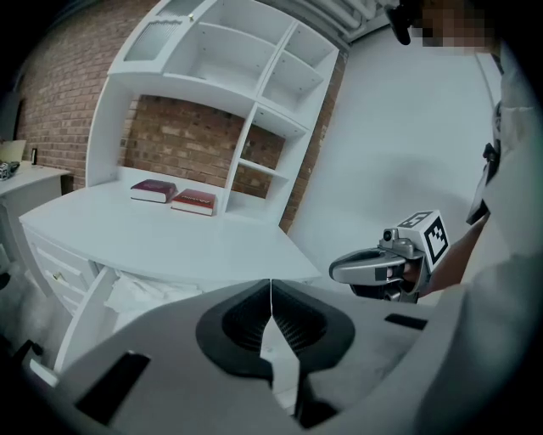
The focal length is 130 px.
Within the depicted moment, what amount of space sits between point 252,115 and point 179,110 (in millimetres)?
501

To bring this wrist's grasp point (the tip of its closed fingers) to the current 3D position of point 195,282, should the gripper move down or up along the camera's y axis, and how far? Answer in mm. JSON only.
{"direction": "down", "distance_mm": 79}

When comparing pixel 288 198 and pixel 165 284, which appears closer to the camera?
pixel 165 284

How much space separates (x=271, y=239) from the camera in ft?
1.641

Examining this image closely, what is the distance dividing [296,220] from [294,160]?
553 mm

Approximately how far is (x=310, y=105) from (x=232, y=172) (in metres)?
0.556

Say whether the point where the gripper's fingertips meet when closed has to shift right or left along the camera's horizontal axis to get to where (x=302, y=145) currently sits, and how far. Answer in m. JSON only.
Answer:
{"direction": "right", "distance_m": 0.143}

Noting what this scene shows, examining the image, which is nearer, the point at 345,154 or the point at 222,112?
the point at 222,112

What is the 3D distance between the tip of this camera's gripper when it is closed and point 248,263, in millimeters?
233

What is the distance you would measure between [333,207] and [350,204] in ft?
0.403

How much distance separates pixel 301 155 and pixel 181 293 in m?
0.701

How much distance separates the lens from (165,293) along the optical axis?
23.2 cm

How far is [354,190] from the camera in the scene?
647 mm

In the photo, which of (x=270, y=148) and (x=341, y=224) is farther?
(x=270, y=148)

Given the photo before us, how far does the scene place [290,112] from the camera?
0.476m

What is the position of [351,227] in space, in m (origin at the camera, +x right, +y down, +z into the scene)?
(0.437, 0.056, 0.633)

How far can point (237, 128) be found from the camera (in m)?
0.682

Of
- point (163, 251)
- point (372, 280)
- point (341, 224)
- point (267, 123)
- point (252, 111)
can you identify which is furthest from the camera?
point (341, 224)

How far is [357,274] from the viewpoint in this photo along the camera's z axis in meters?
0.145

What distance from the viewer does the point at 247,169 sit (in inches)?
31.65

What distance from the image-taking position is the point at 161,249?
24.3 cm

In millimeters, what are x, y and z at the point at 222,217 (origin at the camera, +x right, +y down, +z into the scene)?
(-211, 0, 535)

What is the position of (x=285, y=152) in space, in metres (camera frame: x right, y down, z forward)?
(0.082, -0.376, 0.699)

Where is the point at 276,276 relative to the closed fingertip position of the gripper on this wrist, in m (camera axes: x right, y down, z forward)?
(0.004, 0.099, 0.200)

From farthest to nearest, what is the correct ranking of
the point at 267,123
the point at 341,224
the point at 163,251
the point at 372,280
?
the point at 341,224, the point at 267,123, the point at 163,251, the point at 372,280

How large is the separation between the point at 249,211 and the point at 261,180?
0.981 ft

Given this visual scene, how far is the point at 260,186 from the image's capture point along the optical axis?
0.882 m
